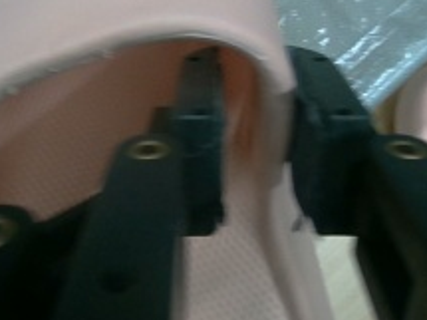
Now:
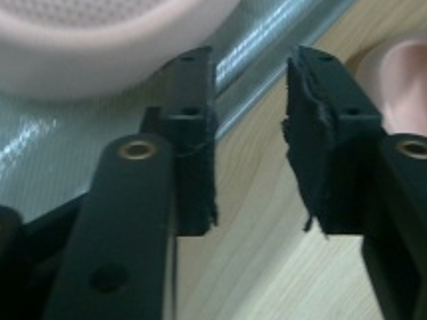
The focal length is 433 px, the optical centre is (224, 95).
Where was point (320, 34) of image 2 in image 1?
hidden
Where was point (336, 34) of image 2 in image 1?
hidden
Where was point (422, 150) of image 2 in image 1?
on the gripper
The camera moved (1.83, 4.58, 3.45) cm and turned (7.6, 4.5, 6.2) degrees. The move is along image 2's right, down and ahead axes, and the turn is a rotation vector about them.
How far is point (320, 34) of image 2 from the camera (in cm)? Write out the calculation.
Same point in image 1: hidden, so can't triangulate
Estimated depth ≈ 34.2 cm
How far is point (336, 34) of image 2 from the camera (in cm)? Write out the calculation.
Same point in image 1: hidden, so can't triangulate
Estimated depth ≈ 35.0 cm
